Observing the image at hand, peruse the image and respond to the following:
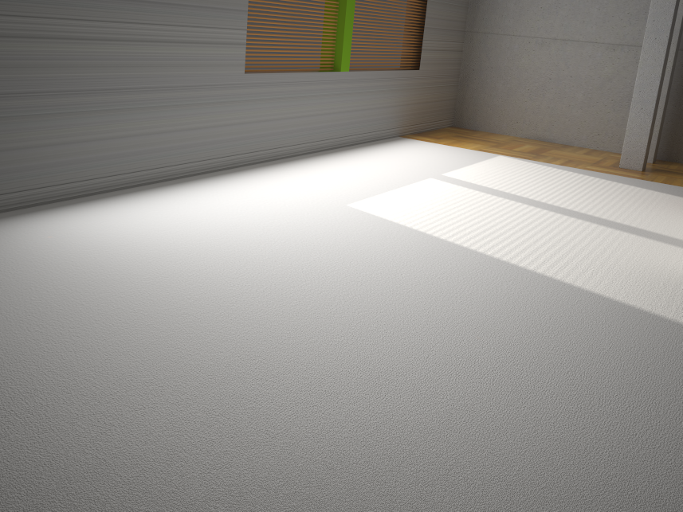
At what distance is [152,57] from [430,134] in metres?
3.96

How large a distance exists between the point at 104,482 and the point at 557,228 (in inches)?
126

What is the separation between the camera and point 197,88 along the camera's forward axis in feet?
14.6

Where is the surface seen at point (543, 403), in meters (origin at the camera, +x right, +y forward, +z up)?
(0.62, 2.19, -0.45)

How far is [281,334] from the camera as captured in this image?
8.14ft

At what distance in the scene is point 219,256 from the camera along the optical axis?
3180mm

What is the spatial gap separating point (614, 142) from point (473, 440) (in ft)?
20.1

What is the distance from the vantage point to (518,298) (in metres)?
3.02

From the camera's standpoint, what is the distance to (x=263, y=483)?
5.59 ft

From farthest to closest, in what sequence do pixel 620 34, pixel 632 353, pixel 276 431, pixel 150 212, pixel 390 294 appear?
1. pixel 620 34
2. pixel 150 212
3. pixel 390 294
4. pixel 632 353
5. pixel 276 431

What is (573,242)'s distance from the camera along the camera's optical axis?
393cm

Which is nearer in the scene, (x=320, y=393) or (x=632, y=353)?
(x=320, y=393)

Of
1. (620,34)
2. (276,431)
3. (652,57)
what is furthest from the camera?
(620,34)

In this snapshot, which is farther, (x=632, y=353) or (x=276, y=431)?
(x=632, y=353)

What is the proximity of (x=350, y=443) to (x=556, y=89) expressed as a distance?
21.2ft

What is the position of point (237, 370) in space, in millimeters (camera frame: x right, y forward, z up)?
(-323, 2205, -354)

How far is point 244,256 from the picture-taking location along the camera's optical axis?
321 centimetres

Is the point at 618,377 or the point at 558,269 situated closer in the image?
the point at 618,377

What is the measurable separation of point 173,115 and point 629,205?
3181mm

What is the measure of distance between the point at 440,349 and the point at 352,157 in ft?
11.5

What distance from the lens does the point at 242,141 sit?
497cm

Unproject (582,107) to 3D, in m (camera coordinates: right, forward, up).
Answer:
(2.54, 7.39, 1.58)

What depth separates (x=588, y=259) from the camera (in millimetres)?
3652
